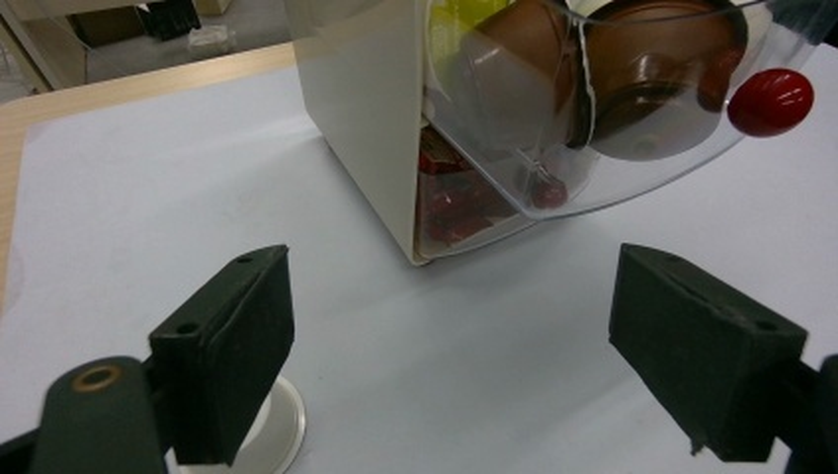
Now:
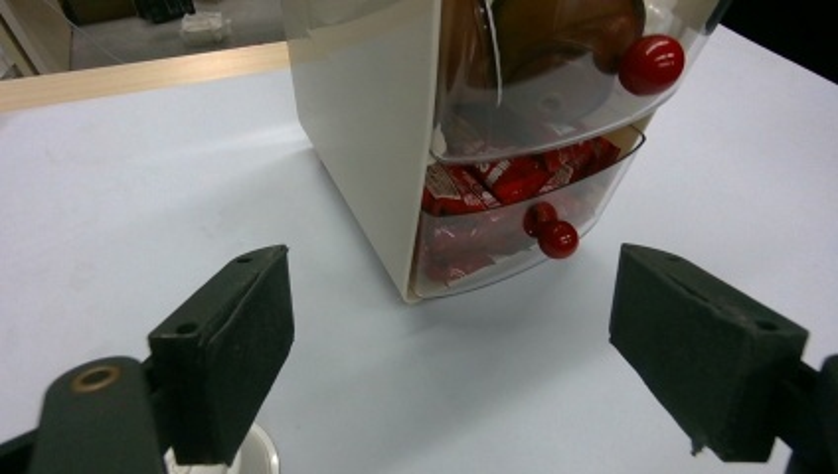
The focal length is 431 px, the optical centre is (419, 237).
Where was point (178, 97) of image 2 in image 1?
[194, 98]
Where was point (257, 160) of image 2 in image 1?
[270, 151]
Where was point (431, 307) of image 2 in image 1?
[438, 268]
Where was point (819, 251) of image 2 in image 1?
[811, 204]
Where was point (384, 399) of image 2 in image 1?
[397, 353]
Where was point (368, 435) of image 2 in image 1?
[384, 383]
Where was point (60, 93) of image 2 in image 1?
[85, 103]
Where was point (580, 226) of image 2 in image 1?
[571, 185]
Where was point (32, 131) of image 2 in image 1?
[65, 137]
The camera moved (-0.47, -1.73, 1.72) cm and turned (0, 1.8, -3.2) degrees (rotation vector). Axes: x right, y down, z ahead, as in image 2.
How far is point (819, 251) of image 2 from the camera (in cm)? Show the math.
In image 1: (811, 204)
Lens distortion: small
Without the rotation = (811, 204) rotated by (0, -1.8, 3.2) degrees = (788, 226)
Disparity in x = 788 − 819 = -31 px
Pixels from centre = 788 − 419 = 369 px
Depth = (focal length × move right − pixels from centre × move ahead) ÷ disparity = (431 × (-0.47) − 369 × 1.72) ÷ (-31) = (-202.57 − 634.68) ÷ (-31) = -837.25 ÷ (-31) = 27.0 cm
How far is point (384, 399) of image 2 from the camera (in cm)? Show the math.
In image 1: (397, 353)
Lens distortion: small
Without the rotation = (397, 353) rotated by (0, -1.8, 3.2) degrees = (377, 351)
Disparity in y = 351 − 399 = -48 px
Pixels from centre = 351 − 237 = 114 px
Depth = (focal length × move down − pixels from centre × move ahead) ÷ disparity = (431 × (-1.73) − 114 × 1.72) ÷ (-48) = (-745.63 − 196.08) ÷ (-48) = -941.71 ÷ (-48) = 19.6 cm
